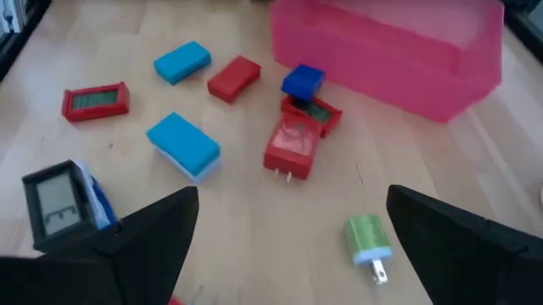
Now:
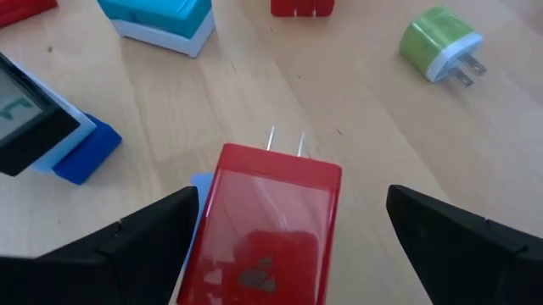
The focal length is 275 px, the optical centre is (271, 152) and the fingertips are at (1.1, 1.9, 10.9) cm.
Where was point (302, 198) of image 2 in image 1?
out of view
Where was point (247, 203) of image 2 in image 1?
out of view
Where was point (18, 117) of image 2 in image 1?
[66, 219]
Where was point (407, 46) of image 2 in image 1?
[346, 230]
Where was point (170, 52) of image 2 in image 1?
[182, 175]
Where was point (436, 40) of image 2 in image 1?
[361, 240]
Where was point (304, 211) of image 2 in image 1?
out of view
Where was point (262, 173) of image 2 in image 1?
out of view
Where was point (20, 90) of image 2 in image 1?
[75, 200]
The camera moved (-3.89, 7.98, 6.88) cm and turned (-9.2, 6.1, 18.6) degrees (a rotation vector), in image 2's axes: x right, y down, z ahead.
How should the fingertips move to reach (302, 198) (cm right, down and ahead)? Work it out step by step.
Match in image 1: out of view, so can't triangulate
Depth by eye ≈ 9.1 cm
Right of the camera = (x - centre x) × depth / focal length = (302 - 271) × 9.1 / 275 = 1.0 cm
Down from the camera = (y - centre y) × depth / focal length = (198 - 152) × 9.1 / 275 = 1.5 cm
Offset = (right, down, depth) - fingertips = (1.0, 1.5, 9.1) - (1.1, 1.9, 10.9) = (-0.1, -0.4, -1.8) cm
Between the fingers? yes
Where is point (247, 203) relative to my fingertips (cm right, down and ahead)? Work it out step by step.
Match in image 1: out of view, so can't triangulate
Depth by eye ≈ 9.0 cm
Right of the camera = (x - centre x) × depth / focal length = (247 - 271) × 9.0 / 275 = -0.8 cm
Down from the camera = (y - centre y) × depth / focal length = (203 - 152) × 9.0 / 275 = 1.7 cm
Offset = (right, down, depth) - fingertips = (-0.8, 1.7, 9.0) - (1.1, 1.9, 10.9) = (-1.9, -0.2, -1.9) cm
Between the fingers? yes
